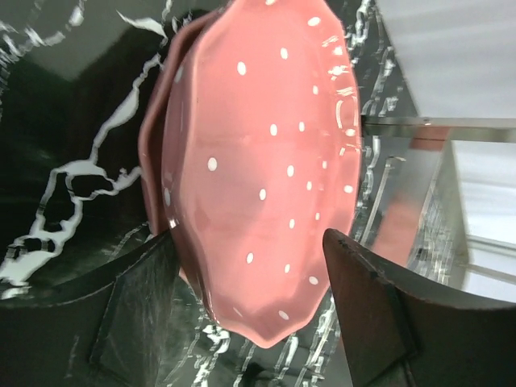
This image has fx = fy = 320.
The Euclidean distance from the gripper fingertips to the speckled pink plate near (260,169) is four centimetres.
